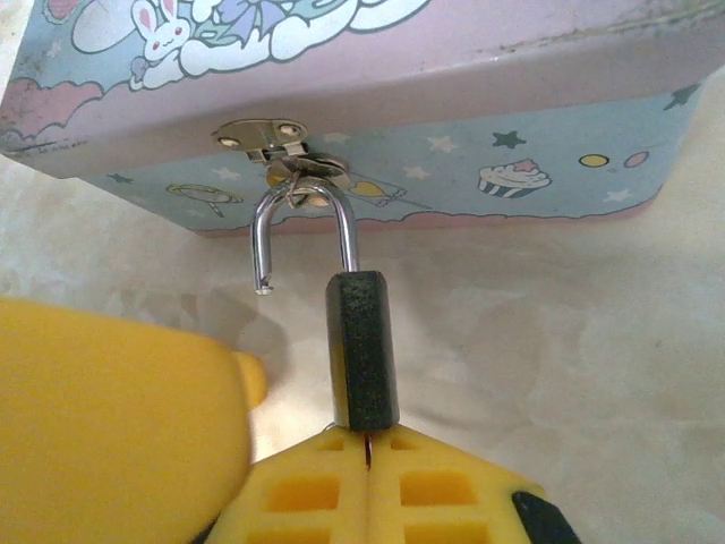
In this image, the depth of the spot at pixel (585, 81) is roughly 6.7 centimetres.
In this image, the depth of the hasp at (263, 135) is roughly 9.6 centimetres.
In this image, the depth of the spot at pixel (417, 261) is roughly 14.3 centimetres.
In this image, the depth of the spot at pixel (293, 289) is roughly 16.0 centimetres.
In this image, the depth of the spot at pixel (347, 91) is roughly 7.7 centimetres.
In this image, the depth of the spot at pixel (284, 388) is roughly 15.1 centimetres.
